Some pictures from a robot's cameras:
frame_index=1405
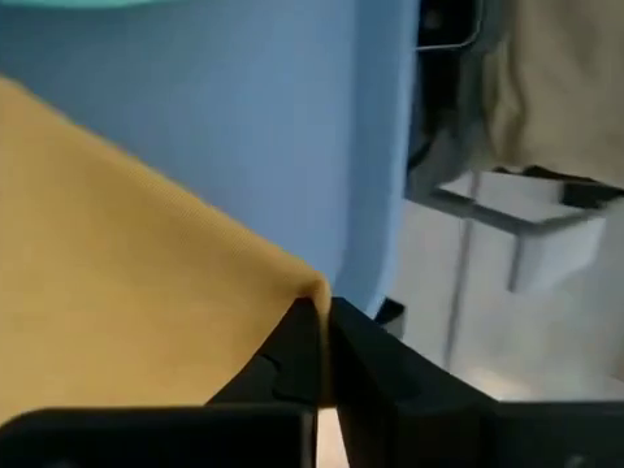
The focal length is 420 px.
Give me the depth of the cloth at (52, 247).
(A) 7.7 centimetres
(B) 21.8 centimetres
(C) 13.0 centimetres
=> C
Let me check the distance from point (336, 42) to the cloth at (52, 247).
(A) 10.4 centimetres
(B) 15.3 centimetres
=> B
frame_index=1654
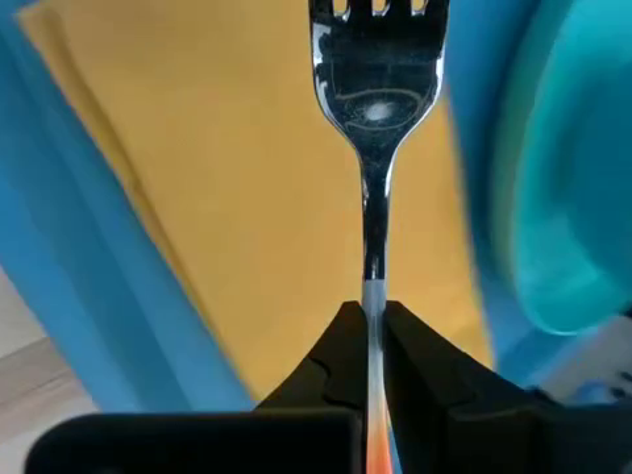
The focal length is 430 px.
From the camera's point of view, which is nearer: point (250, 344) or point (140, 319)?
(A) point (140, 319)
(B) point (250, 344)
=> A
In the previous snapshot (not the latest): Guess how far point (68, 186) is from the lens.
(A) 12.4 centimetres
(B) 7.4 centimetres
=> A
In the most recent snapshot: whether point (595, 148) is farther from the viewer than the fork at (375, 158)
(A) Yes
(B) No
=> A
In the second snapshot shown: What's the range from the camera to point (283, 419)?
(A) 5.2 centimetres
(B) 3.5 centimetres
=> B
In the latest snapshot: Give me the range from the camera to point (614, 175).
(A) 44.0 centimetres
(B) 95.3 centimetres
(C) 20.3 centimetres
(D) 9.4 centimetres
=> C
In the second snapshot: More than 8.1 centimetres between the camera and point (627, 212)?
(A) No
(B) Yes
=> B
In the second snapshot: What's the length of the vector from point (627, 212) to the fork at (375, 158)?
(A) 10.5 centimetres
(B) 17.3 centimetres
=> B
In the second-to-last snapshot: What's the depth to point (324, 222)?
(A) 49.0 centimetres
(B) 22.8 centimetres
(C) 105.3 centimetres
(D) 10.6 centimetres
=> B
